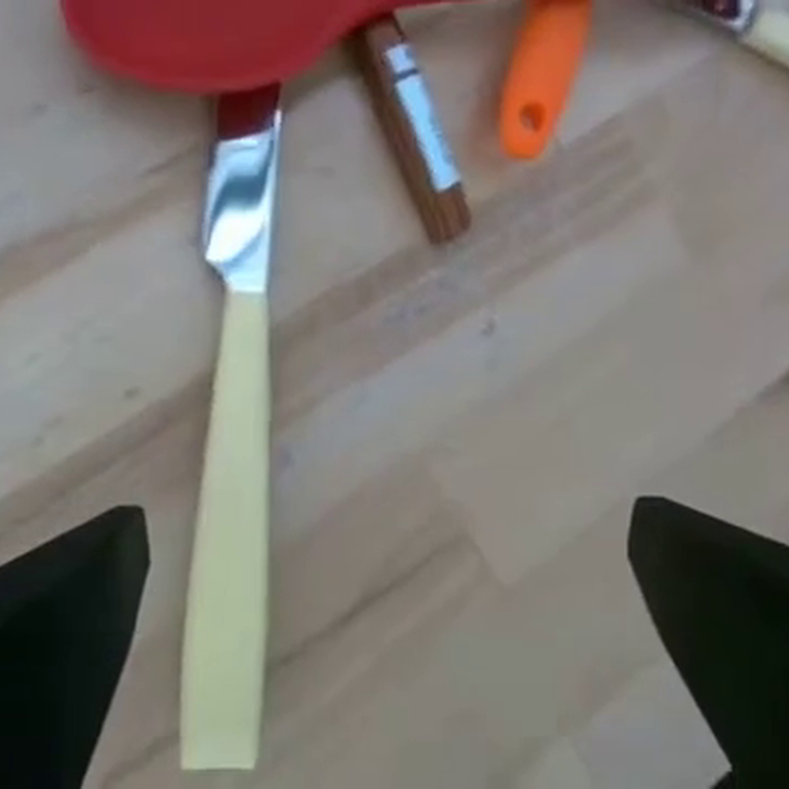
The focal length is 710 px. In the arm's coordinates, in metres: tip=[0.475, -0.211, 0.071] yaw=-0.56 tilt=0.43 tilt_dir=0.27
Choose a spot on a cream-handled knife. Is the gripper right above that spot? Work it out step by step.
Cream-handled knife: at (229, 463)
Where the gripper would land: (278, 470)
Offset right in the picture ≈ -0.014 m
Offset up in the picture ≈ 0.003 m
Picture right, in the arm's axes = (cos(yaw), sin(yaw)) = (cos(-0.56), sin(-0.56)) = (0.847, -0.531)
Picture up, in the arm's axes = (-sin(yaw), cos(yaw)) = (0.531, 0.847)
Move = offset right × picture right + offset up × picture up = -0.014 × (0.847, -0.531) + 0.003 × (0.531, 0.847) = (-0.010, 0.010) m
Goal = tip + move = (0.475, -0.211) + (-0.010, 0.010) = (0.465, -0.201) m
Length of the move = √((-0.010)² + 0.010²) = 0.014 m
Lined up (within 0.02 m)? 0.014 < 0.02, so yes
